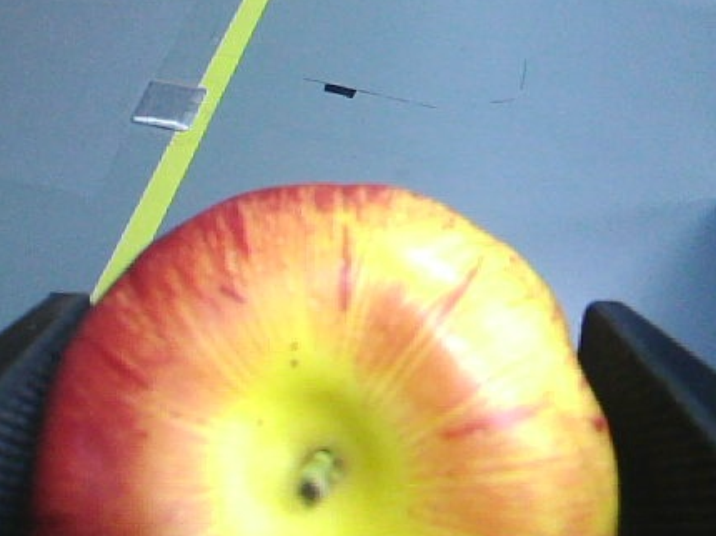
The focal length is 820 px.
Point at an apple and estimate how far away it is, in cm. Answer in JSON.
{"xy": [327, 385], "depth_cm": 10.1}
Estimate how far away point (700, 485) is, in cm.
9.3
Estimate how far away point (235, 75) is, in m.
1.682
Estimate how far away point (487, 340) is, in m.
0.102
